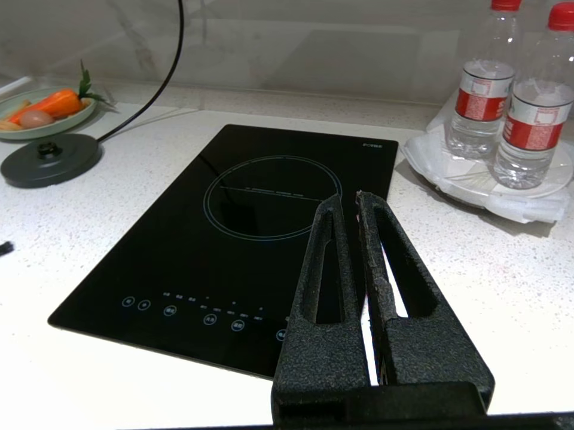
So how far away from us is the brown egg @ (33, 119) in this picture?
0.671 metres

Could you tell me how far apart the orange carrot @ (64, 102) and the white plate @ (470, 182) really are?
0.727 metres

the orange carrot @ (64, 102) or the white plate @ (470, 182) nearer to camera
the white plate

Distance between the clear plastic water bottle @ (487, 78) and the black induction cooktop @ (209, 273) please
0.409 metres

